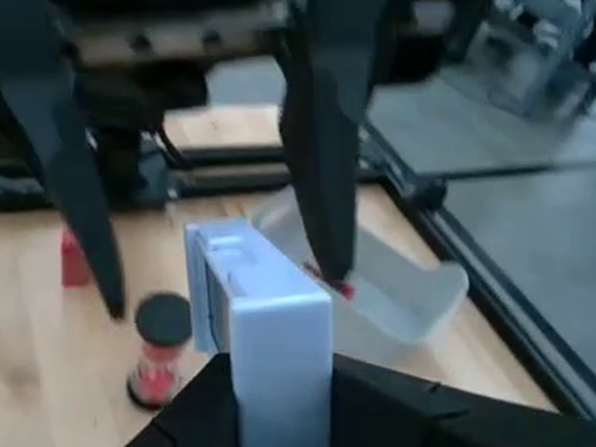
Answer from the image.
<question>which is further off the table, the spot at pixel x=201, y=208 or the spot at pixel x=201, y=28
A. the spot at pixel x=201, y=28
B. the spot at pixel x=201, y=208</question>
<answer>A</answer>
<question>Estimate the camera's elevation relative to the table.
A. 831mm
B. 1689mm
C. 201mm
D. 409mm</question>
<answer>D</answer>
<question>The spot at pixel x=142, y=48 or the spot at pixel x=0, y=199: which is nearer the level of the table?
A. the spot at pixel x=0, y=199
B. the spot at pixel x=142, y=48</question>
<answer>A</answer>
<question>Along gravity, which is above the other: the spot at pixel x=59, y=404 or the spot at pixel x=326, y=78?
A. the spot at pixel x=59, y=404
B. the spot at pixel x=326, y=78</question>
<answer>B</answer>
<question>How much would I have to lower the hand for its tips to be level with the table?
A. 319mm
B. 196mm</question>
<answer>A</answer>
